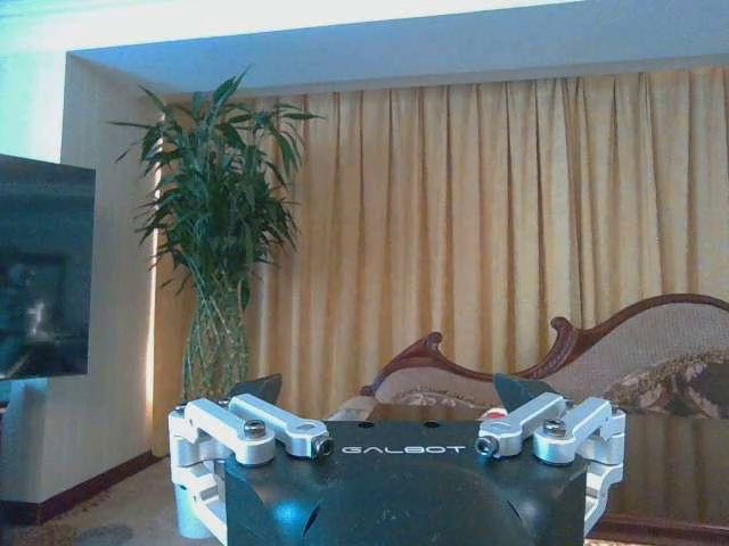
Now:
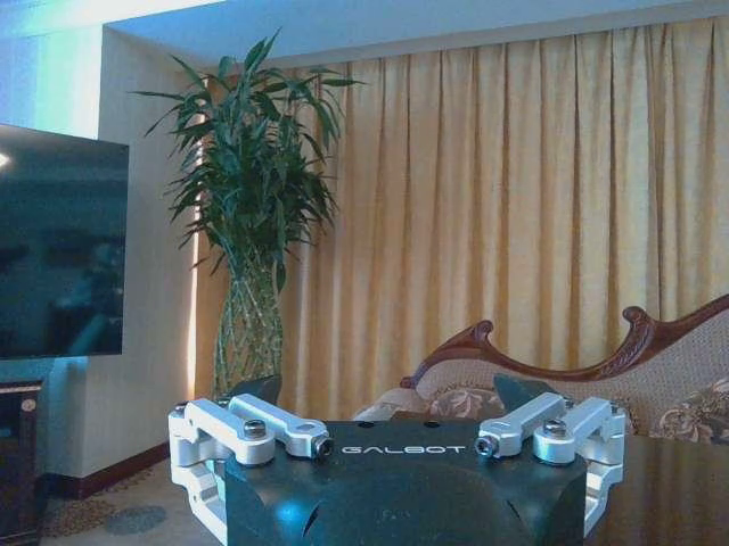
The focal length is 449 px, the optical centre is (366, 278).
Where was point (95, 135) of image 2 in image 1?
[57, 159]
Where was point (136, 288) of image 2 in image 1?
[96, 308]
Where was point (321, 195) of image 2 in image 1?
[283, 218]
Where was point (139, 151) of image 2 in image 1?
[100, 174]
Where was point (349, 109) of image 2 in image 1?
[306, 139]
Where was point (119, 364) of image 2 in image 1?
[79, 385]
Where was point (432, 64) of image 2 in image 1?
[382, 101]
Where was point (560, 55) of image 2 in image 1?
[494, 98]
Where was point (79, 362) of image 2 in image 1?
[37, 384]
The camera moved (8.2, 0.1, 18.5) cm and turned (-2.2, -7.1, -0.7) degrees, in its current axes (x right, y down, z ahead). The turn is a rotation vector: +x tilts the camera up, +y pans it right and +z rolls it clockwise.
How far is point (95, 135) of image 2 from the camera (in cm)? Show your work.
Match in image 1: (57, 159)
Lens distortion: small
Corrected for the turn = (57, 159) rotated by (2.2, 7.1, 0.7) degrees = (132, 146)
Parallax in x = 132 − 95 = 37 px
Pixels from centre = 132 − 366 = -234 px
Depth = (focal length × move right − pixels from centre × move ahead) / parallax = (449 × 8.2 − (-234) × 18.5) / 37 = (3681.8 − (-4329)) / 37 = 8010.8 / 37 = 216.5 cm
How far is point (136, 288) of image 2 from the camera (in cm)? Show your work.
Match in image 1: (96, 308)
Lens distortion: small
Corrected for the turn = (96, 308) rotated by (2.2, 7.1, 0.7) degrees = (167, 287)
Parallax in x = 167 − 136 = 31 px
Pixels from centre = 167 − 366 = -199 px
Depth = (focal length × move right − pixels from centre × move ahead) / parallax = (449 × 8.2 − (-199) × 18.5) / 31 = (3681.8 − (-3681.5)) / 31 = 7363.3 / 31 = 237.5 cm
